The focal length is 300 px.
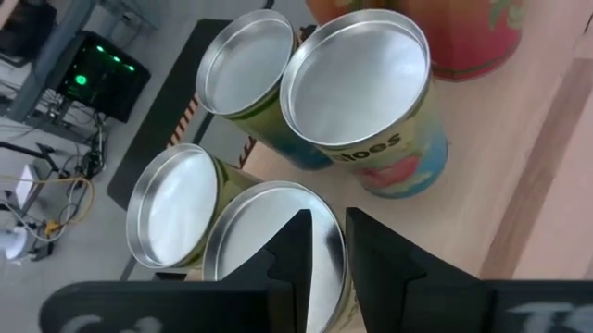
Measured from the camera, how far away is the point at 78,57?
80.55 inches

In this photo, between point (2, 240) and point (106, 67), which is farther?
point (2, 240)

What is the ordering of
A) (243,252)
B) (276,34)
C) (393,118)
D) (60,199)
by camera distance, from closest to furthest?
(393,118)
(243,252)
(276,34)
(60,199)

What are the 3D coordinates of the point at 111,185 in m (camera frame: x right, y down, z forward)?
(-1.364, 0.114, 2.165)

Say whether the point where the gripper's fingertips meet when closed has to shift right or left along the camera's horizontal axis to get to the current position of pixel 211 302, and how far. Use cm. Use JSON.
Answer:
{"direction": "left", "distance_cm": 2.1}

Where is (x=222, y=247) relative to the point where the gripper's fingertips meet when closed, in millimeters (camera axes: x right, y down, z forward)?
(-48, 20, 40)

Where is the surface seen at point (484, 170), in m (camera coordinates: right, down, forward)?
(0.111, 0.001, 0.179)

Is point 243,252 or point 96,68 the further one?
point 96,68

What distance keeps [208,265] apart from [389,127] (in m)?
0.10

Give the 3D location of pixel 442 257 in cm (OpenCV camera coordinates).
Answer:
(8.4, 5.2, 17.5)

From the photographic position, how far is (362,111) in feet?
0.40

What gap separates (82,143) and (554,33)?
9.993ft

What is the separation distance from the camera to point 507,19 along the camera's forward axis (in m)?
0.16

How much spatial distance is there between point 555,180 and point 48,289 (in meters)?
2.93

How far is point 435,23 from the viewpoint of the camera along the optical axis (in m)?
0.17

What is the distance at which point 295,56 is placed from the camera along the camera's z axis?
147 millimetres

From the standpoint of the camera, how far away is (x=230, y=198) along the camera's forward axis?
153 millimetres

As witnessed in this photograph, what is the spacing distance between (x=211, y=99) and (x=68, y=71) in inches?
97.70

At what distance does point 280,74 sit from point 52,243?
299.7 cm

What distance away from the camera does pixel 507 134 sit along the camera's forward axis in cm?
17.9

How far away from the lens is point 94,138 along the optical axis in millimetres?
2486

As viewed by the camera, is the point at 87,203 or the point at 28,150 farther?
the point at 28,150

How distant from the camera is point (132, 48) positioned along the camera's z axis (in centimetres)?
265.5

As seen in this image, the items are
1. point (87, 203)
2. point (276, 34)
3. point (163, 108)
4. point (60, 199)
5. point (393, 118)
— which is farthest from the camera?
point (60, 199)

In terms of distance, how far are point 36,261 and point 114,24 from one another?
7.035 ft

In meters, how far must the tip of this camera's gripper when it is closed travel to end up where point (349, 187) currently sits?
0.11

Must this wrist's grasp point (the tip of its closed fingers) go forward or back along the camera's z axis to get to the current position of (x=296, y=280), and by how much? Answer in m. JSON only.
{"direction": "back", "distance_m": 0.049}
